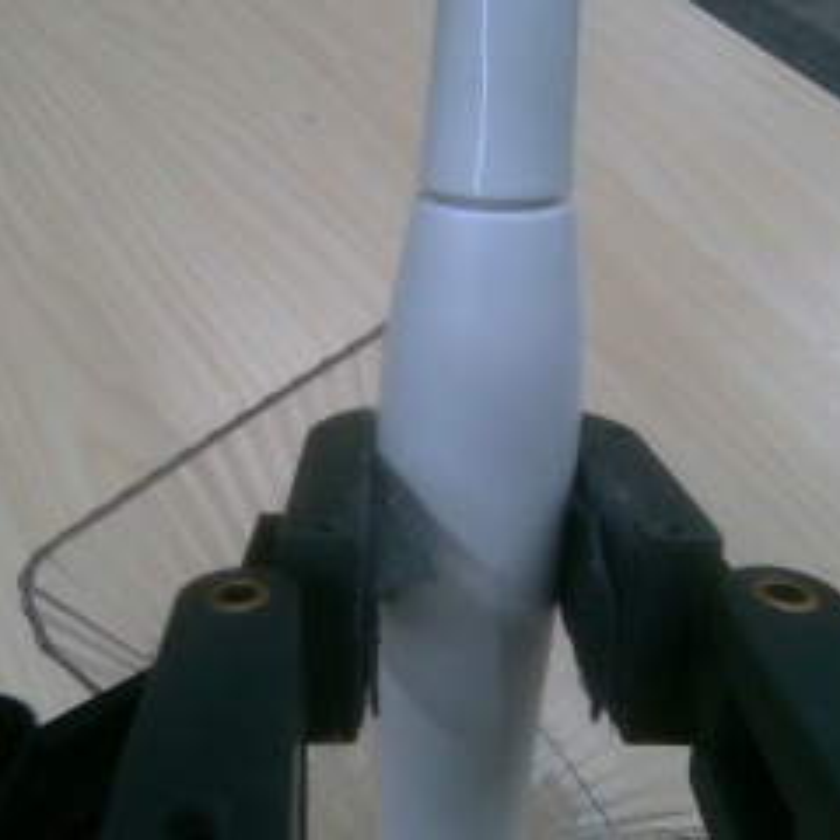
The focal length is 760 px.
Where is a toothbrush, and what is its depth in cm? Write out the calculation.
Position in the image: (481, 376)
Endpoints: (379, 418), (579, 421)
Size in the image = √((579 − 379)² + (421 − 418)²) = 200 px
Physical size ≈ 2.3 cm
Depth = focal length × physical size ÷ size in the image = 760 × 2.3 ÷ 200 = 8.7 cm
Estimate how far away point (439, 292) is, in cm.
8.0
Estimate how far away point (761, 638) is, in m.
0.06
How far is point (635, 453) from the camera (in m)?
0.09
